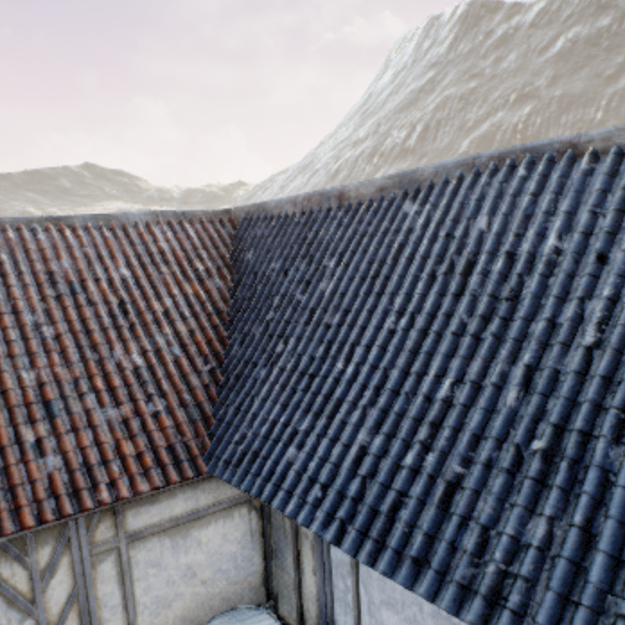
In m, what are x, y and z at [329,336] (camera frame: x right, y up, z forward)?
(0.15, -0.28, 6.14)

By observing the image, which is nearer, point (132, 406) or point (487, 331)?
point (487, 331)

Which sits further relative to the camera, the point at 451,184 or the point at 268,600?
the point at 268,600

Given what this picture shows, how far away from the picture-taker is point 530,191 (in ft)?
17.5

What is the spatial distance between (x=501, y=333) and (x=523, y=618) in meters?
2.11

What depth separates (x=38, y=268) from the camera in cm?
715

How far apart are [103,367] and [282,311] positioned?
2.26 m

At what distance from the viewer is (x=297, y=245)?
770 cm

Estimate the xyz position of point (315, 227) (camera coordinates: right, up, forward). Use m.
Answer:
(0.00, 1.10, 7.75)

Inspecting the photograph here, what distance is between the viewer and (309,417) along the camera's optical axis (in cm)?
560

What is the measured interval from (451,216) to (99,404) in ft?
13.9

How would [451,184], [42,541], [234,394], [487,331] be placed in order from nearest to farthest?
[487,331] → [42,541] → [451,184] → [234,394]

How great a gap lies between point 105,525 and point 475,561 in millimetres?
3754

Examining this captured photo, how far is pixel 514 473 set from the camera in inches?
156

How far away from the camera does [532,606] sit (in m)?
3.42

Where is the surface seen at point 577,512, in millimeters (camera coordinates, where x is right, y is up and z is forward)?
(1561, -1209, 3548)

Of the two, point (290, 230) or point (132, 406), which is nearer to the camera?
point (132, 406)

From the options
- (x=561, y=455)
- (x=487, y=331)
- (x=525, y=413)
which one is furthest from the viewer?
(x=487, y=331)

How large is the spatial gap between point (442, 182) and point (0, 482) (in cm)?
537

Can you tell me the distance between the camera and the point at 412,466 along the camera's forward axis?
4.50m

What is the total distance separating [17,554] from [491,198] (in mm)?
5576

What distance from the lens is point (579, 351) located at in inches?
165

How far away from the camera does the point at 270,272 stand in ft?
25.7
